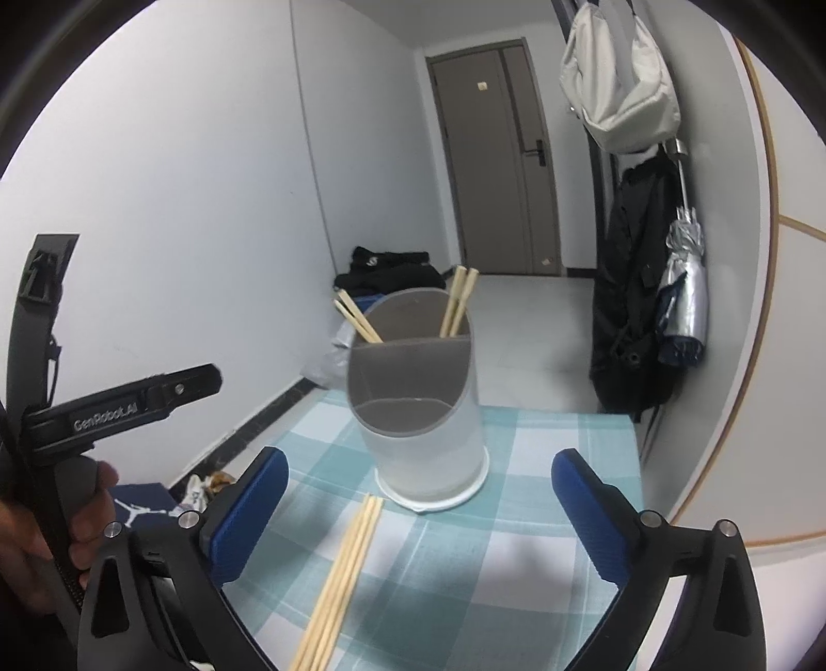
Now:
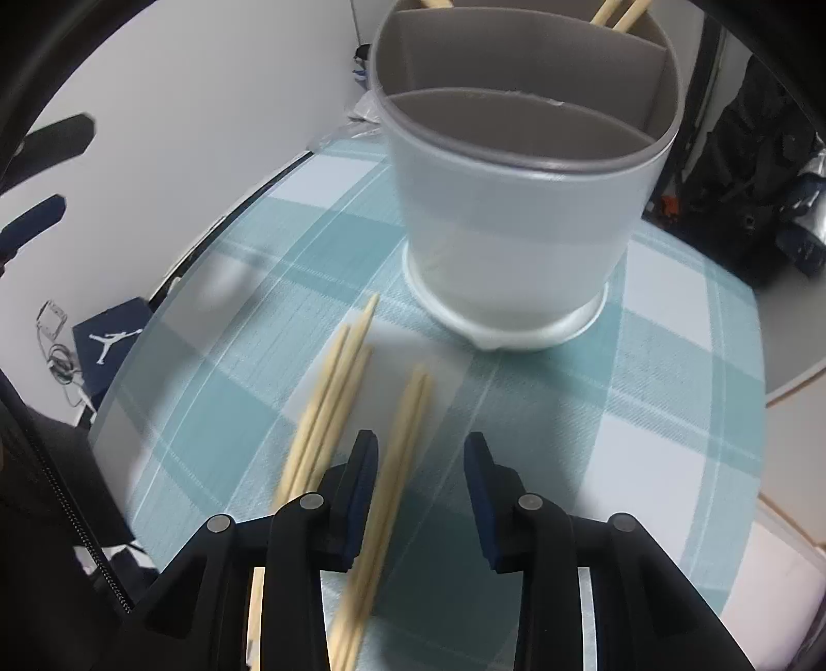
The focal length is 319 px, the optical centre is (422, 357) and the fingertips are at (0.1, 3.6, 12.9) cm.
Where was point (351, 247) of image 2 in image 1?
[347, 468]
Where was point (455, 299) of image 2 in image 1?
[404, 492]
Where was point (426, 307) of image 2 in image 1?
[391, 497]
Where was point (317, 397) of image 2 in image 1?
[341, 555]
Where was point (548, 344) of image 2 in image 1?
[454, 504]
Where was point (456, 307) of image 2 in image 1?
[405, 496]
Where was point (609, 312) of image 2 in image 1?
[495, 479]
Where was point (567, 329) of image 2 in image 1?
[467, 495]
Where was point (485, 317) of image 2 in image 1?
[419, 498]
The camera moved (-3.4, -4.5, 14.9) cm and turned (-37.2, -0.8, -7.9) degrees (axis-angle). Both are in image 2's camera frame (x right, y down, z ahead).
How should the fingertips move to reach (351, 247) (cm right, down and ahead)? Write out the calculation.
In image 1: (347, 468)
Lens distortion: small
Corrected for the turn = (347, 468) rotated by (37.2, 0.8, 7.9) degrees = (352, 243)
Shift in y = 243 - 247 = -4 px, too small to triangulate
Depth by eye ≈ 19.7 cm
Right of the camera ≈ -4.7 cm
Down from the camera ≈ -7.3 cm
From the fingertips = (right, down, depth) - fingertips = (-4.7, -7.3, 19.7) - (0.1, 3.6, 12.9) = (-4.8, -10.9, 6.8) cm
If I closed now, would that point be between the fingertips? no
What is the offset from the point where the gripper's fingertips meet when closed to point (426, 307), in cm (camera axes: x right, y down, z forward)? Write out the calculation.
In image 1: (391, 497)
Lens distortion: too large to triangulate
Depth by eye ≈ 15.9 cm
Right of the camera = (x - centre x) · depth / focal length = (426 - 422) · 15.9 / 319 = 0.2 cm
Down from the camera = (y - centre y) · depth / focal length = (307 - 357) · 15.9 / 319 = -2.5 cm
From the fingertips = (right, down, depth) - fingertips = (0.2, -2.5, 15.9) - (0.1, 3.6, 12.9) = (0.1, -6.1, 3.0) cm
If I closed now, would that point be between the fingertips? no
